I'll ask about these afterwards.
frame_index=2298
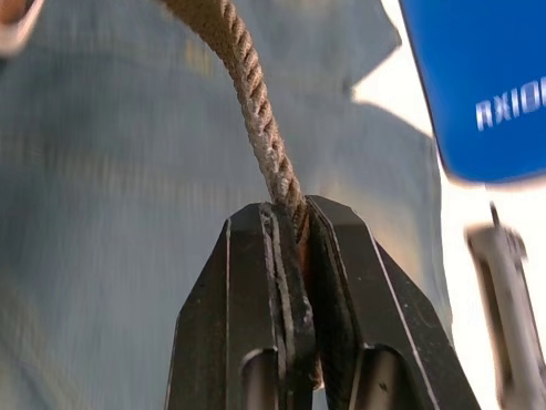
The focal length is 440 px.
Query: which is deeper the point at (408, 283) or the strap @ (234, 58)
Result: The strap @ (234, 58).
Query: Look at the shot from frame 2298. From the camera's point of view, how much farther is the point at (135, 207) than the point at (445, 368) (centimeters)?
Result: 16.4 cm.
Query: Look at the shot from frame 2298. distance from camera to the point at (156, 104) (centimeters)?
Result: 24.8 cm.
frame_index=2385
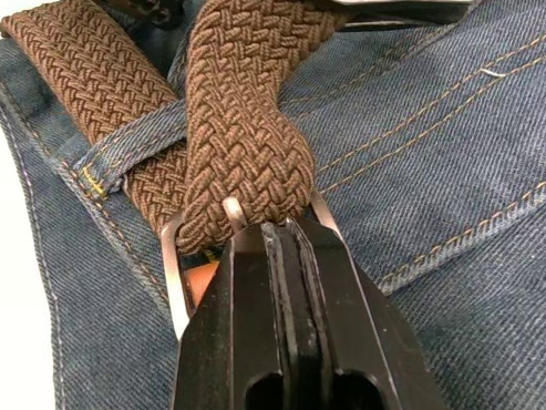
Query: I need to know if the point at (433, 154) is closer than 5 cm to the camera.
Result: No.
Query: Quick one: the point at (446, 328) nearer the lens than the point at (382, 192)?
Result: Yes.
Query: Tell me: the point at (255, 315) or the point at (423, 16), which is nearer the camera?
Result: The point at (255, 315).
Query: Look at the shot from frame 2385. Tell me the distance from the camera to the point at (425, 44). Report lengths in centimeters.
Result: 13.4 cm.
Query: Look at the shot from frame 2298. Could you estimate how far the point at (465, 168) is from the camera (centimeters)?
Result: 49.4 cm.
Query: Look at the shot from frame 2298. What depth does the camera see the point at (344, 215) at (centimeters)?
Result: 8.0 cm.
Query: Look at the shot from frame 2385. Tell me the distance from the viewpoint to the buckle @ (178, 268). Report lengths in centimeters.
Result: 9.4 cm.
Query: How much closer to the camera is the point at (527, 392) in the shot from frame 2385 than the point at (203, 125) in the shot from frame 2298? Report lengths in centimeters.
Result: 18.6 cm.
